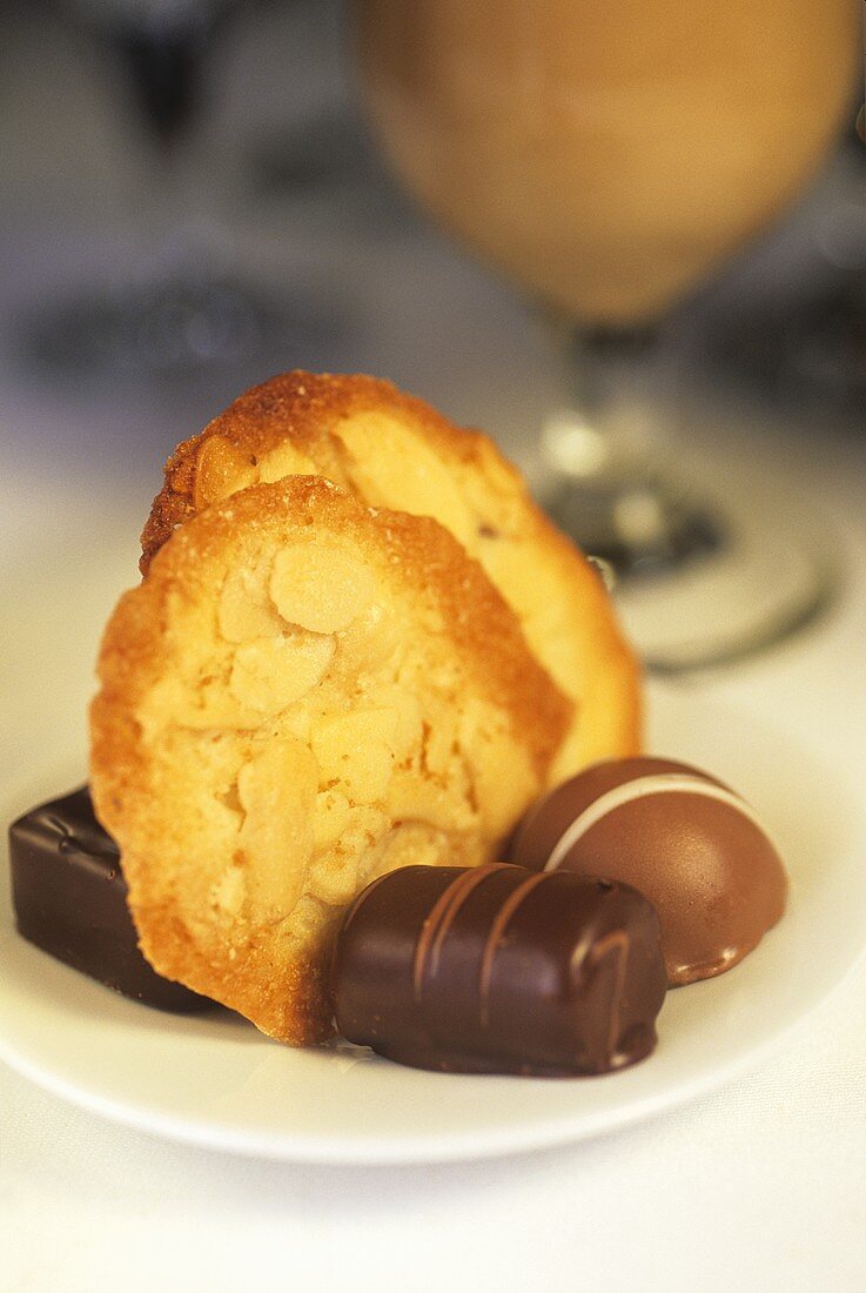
**Question:** Camera-to-dark chocolate praline at pixel (499,972) range, in mm? Answer in a sentence.
**Answer:** From the lens, the dark chocolate praline at pixel (499,972) is about 236 millimetres away.

**Question:** For my lab report, what is the width of the dark chocolate praline at pixel (499,972), in mm? Answer in a sentence.
**Answer:** Measured across, the dark chocolate praline at pixel (499,972) comes to 20 millimetres.

**Question:** If you measured from the camera, would the glass base at pixel (702,570) or the cookie with almond pieces at pixel (444,491) be closer? Answer in a sentence.
**Answer:** Of the glass base at pixel (702,570) and the cookie with almond pieces at pixel (444,491), the shallower in depth is the cookie with almond pieces.

